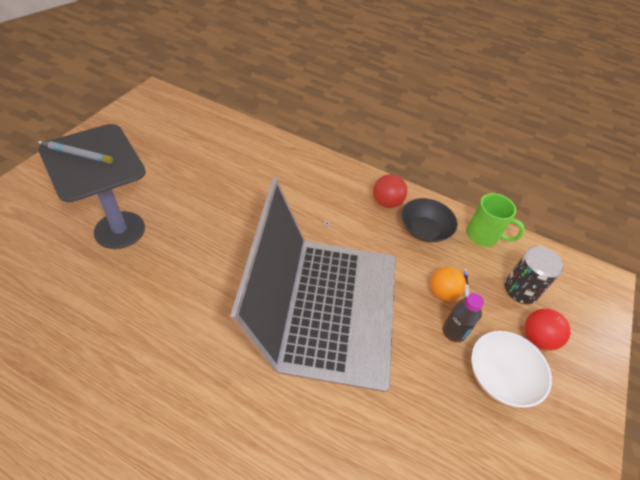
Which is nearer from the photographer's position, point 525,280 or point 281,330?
point 281,330

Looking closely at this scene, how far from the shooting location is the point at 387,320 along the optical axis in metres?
0.87

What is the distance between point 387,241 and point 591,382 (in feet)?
1.55

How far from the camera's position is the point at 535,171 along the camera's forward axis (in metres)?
2.26

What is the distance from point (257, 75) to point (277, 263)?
6.688 feet

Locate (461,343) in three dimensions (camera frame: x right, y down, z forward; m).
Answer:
(0.272, 0.199, 0.867)

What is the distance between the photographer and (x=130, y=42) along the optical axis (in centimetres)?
268.4

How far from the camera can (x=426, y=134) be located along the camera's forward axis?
2376mm

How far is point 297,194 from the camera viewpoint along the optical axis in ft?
3.54

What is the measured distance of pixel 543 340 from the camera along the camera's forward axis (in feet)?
2.73

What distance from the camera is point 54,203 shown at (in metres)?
0.99

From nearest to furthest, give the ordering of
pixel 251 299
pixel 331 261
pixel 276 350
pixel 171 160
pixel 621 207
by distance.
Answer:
pixel 251 299
pixel 276 350
pixel 331 261
pixel 171 160
pixel 621 207

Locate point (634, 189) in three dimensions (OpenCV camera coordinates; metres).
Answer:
(1.565, -0.251, 2.244)

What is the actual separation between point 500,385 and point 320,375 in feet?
1.08

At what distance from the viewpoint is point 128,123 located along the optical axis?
1.19 meters

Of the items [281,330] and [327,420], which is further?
[281,330]

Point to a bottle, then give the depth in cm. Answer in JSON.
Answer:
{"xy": [463, 318], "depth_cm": 80.6}

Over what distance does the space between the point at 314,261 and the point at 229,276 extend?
17.7 cm

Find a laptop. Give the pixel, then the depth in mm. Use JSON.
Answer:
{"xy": [316, 303], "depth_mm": 879}
